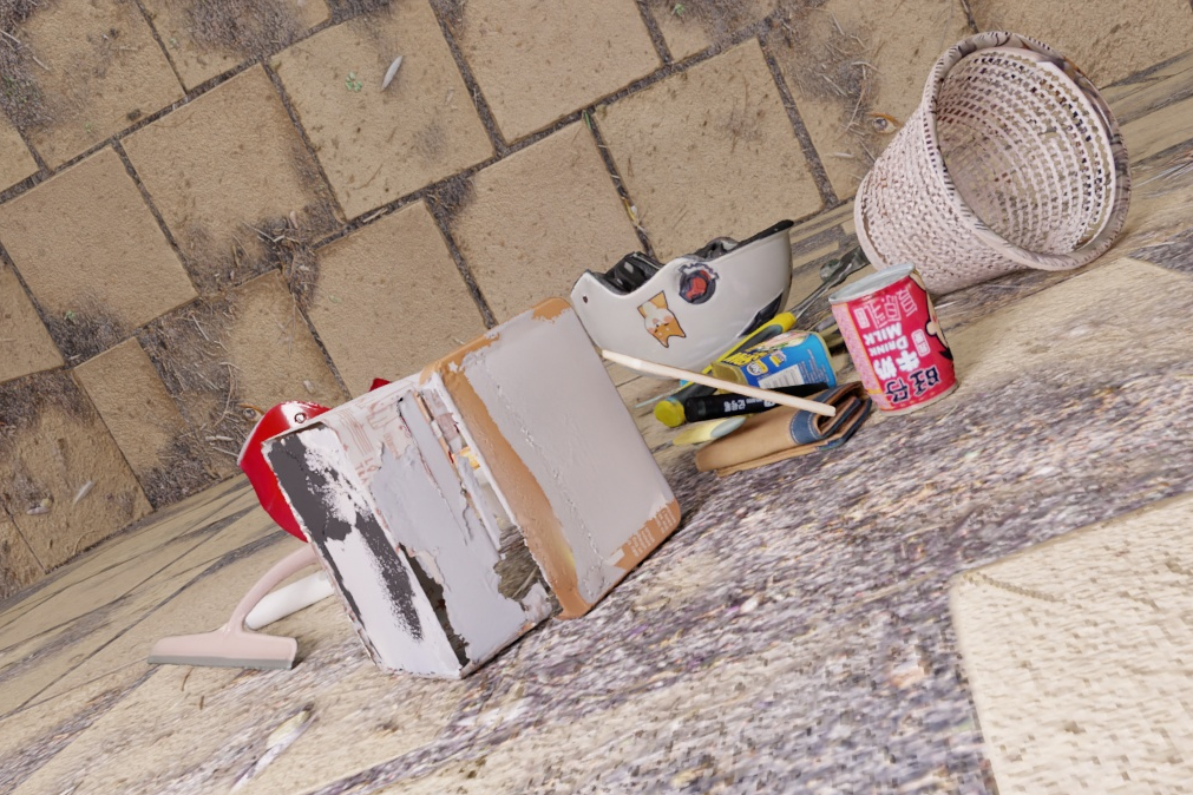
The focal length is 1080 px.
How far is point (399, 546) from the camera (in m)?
1.186
